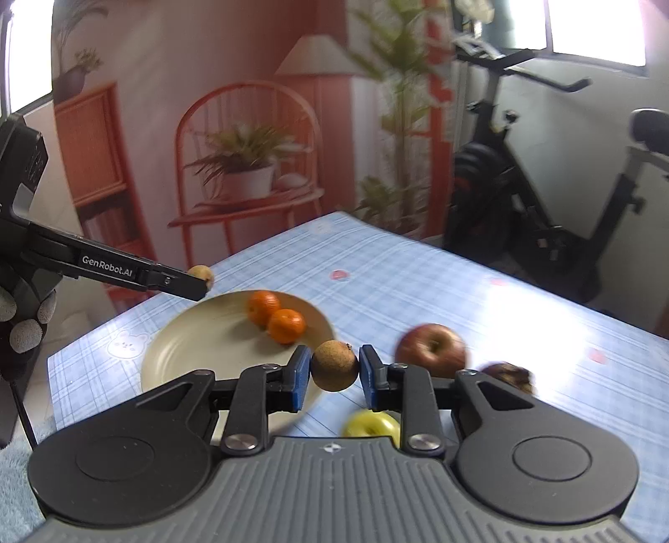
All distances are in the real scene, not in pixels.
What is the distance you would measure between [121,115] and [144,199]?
248 mm

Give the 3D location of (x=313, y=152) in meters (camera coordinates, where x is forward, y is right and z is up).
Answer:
(0.865, -0.048, 0.357)

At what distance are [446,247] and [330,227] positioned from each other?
2.781 feet

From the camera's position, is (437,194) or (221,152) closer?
(221,152)

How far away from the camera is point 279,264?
47.0cm

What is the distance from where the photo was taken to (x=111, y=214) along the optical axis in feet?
2.29

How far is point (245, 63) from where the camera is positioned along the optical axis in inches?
26.18

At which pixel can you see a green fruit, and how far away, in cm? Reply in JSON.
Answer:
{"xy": [371, 424], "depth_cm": 18.9}

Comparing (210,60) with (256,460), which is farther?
(210,60)

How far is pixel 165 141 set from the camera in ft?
2.25

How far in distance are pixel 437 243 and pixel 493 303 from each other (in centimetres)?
91.7

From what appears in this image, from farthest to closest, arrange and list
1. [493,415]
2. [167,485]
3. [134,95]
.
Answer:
[134,95] → [493,415] → [167,485]

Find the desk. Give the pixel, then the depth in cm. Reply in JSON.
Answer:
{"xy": [419, 276], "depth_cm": 41.8}

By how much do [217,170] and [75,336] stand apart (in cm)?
97.6

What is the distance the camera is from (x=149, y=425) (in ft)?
0.18

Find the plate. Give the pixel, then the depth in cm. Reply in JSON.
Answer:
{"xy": [188, 334], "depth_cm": 31.6}

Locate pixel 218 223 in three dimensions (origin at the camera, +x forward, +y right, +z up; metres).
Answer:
(0.860, -0.325, 0.147)

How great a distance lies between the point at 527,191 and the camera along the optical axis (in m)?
0.86

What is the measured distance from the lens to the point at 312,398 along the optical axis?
0.24 meters

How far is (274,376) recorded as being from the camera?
0.311 ft
